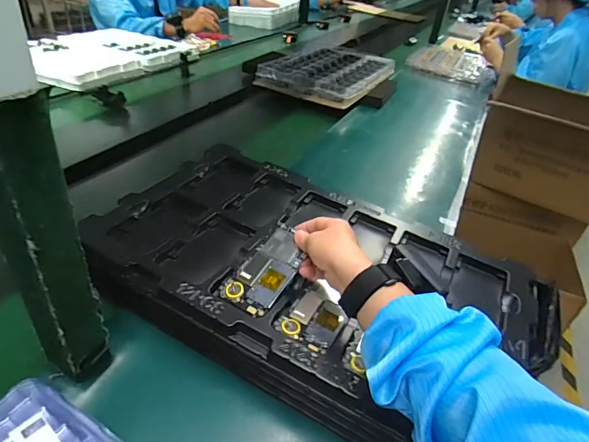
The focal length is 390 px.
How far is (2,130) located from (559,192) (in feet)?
4.819

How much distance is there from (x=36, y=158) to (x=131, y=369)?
0.835 ft

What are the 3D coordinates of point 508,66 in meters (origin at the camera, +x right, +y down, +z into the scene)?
(0.681, -0.492, 1.252)

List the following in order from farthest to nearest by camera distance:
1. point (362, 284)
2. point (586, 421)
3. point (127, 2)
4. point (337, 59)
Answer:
1. point (127, 2)
2. point (337, 59)
3. point (362, 284)
4. point (586, 421)

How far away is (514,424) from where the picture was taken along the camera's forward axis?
10.36 inches

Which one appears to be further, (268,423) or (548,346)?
(548,346)

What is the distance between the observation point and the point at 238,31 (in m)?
2.149

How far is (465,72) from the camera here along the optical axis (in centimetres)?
160.3

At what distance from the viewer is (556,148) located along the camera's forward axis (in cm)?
114.7

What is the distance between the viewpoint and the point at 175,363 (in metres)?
0.443

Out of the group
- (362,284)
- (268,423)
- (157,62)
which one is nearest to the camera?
(362,284)

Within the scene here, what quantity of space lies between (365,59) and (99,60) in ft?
2.945

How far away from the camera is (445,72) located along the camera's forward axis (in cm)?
162.2

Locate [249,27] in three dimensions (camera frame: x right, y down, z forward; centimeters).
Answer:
(-24.2, -103.5, 209.1)

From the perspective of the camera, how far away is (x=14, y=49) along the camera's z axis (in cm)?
23.9

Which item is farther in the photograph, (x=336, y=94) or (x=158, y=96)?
(x=158, y=96)

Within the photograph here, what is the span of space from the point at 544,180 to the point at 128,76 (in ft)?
4.419

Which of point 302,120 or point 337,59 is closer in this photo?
point 302,120

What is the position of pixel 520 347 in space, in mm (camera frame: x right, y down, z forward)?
(265, 149, 460)

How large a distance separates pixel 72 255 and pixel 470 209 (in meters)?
1.436

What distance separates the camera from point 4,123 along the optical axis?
0.247 meters

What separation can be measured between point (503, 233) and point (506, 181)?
0.189 m

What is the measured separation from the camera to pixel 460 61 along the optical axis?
67.29 inches
